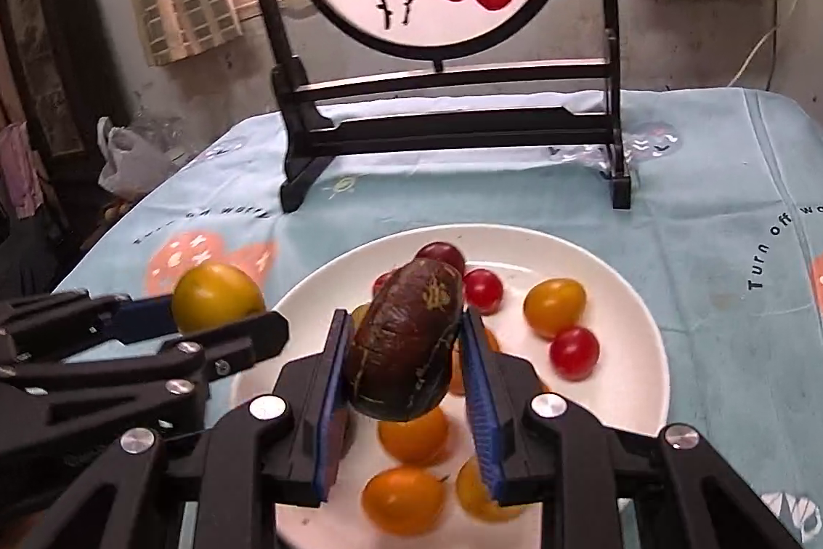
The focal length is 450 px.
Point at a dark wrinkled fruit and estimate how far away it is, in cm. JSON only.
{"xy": [397, 366], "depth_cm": 9.8}
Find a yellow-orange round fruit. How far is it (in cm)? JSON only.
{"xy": [405, 500], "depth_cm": 17.3}
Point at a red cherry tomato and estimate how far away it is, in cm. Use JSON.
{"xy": [574, 350], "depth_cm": 23.1}
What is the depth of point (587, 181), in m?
0.41
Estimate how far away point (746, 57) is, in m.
0.79
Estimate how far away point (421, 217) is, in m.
0.41
